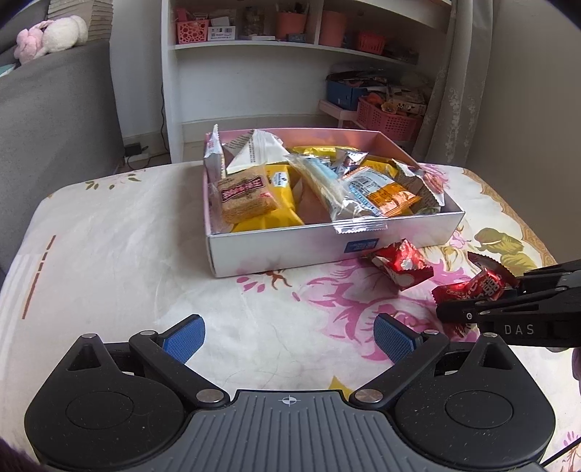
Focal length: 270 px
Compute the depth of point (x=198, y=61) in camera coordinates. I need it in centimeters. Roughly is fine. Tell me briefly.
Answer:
Relative to the camera, point (x=198, y=61) sits at a depth of 82 cm.
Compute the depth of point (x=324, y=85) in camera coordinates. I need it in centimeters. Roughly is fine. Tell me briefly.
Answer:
Relative to the camera, point (x=324, y=85) sits at a depth of 106 cm.
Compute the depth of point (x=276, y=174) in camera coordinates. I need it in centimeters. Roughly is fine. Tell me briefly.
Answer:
Relative to the camera, point (x=276, y=174) sits at a depth of 24 cm.
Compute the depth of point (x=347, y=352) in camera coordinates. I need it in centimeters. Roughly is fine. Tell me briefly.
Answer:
Relative to the camera, point (x=347, y=352) sits at a depth of 18 cm.
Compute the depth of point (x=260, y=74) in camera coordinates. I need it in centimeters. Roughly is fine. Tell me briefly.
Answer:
Relative to the camera, point (x=260, y=74) sits at a depth of 95 cm.
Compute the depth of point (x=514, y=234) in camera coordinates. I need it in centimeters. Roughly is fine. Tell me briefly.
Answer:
Relative to the camera, point (x=514, y=234) sits at a depth of 31 cm.
